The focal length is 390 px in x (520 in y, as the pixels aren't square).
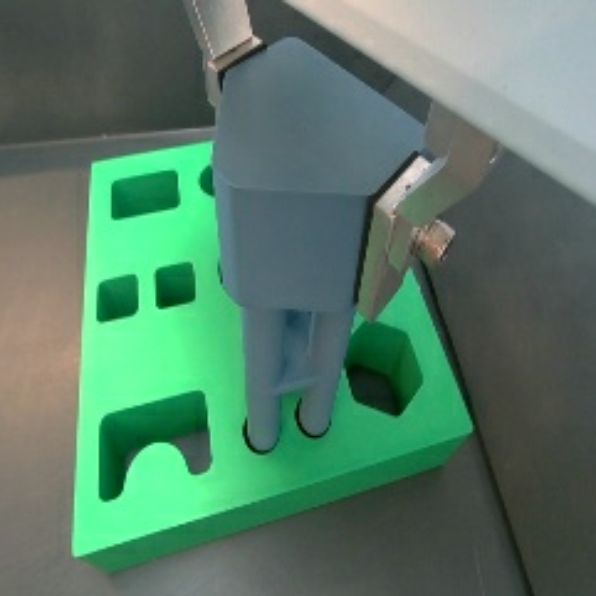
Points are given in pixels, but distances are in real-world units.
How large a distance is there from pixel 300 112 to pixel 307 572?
0.209 meters

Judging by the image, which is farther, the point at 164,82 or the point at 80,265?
the point at 164,82

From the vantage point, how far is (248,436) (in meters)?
0.232

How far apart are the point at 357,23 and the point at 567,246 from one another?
0.256m

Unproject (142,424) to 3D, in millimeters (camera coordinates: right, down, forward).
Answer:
(-99, 60, 243)

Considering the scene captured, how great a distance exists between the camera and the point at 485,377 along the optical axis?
0.942 ft

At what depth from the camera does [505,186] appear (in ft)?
1.013

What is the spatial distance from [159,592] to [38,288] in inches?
8.39

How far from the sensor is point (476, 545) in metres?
0.254

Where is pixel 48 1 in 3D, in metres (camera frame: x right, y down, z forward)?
(-0.224, -0.200, 0.336)

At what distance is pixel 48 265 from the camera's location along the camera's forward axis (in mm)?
327

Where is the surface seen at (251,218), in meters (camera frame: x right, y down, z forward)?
(-0.014, -0.017, 0.113)

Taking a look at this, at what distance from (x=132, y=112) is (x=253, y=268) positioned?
0.345 meters

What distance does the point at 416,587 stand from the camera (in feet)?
0.790

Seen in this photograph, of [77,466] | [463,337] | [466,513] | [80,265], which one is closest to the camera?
[77,466]

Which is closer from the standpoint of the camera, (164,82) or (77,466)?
(77,466)

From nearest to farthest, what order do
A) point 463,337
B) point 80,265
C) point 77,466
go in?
point 77,466 < point 463,337 < point 80,265

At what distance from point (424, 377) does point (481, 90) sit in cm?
19.9

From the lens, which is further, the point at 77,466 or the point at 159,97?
the point at 159,97

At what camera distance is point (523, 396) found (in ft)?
0.874

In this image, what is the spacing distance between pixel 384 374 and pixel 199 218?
0.169 meters

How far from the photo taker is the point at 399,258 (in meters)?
0.113

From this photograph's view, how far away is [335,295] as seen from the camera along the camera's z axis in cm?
13.5
